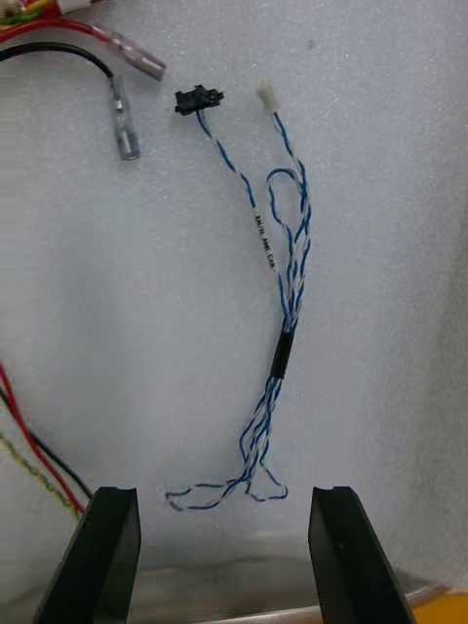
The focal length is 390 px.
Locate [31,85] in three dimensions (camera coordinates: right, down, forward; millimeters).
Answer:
(-58, -68, 114)

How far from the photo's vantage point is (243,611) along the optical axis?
161mm

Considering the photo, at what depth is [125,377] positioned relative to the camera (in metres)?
0.15

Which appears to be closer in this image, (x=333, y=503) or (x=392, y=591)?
(x=392, y=591)

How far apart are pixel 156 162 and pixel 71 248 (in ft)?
0.13

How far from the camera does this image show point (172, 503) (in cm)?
16.7

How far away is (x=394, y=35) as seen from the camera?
0.412 ft

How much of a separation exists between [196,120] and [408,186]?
8.1 centimetres

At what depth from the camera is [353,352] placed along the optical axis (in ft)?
0.52

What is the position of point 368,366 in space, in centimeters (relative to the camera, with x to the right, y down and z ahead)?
(6.0, 2.3, 16.3)

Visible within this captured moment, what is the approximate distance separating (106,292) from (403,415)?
13.9 cm

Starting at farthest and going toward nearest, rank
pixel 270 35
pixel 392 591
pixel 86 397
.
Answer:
pixel 86 397 > pixel 270 35 > pixel 392 591

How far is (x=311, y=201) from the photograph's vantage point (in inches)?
5.42

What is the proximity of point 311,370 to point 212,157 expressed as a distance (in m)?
0.09

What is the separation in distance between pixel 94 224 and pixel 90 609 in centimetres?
10.4

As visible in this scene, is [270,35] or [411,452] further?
[411,452]

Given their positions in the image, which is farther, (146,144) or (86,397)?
(86,397)

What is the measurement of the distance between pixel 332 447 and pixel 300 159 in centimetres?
12.2

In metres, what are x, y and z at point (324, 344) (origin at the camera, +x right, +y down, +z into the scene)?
(0.040, 0.013, 0.156)

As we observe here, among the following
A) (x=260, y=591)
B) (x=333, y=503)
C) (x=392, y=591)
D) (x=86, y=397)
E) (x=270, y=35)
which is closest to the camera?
(x=392, y=591)

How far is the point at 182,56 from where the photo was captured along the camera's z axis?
0.12 meters

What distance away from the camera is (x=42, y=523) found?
16.0 cm

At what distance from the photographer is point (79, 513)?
0.16 metres
